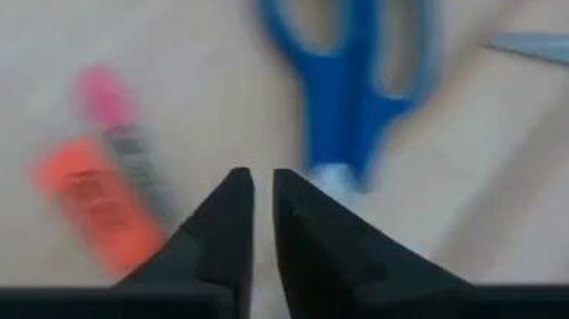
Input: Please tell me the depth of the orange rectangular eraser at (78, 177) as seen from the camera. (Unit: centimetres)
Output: 16.2 cm.
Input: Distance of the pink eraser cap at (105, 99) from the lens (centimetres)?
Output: 17.1 cm.
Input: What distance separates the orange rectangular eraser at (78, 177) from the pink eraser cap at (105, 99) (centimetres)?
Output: 2.9 cm.
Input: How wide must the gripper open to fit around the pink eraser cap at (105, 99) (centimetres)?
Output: 1.7 cm.
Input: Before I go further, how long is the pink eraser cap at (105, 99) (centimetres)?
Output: 2.3 cm.
